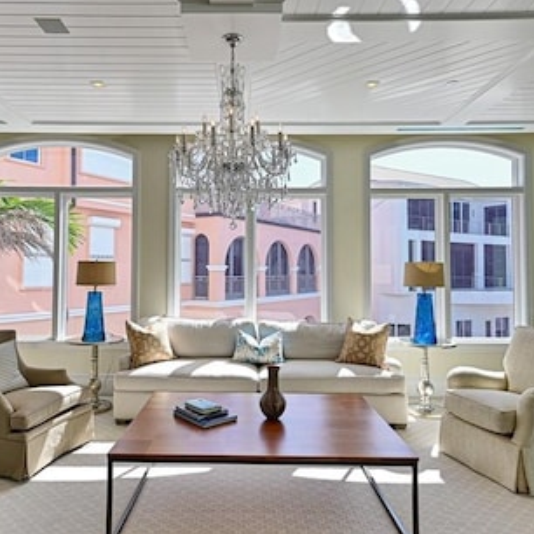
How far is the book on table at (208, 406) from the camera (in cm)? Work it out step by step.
Opposite edges: (183, 403), (227, 411)
True size ≈ 27.4 cm
Apparent size = √((227 − 183)² + (411 − 403)²) = 45 px
Focal length ≈ 490 px
Depth = focal length × true size ÷ apparent size = 490 × 27.4 ÷ 45 = 298.4 cm
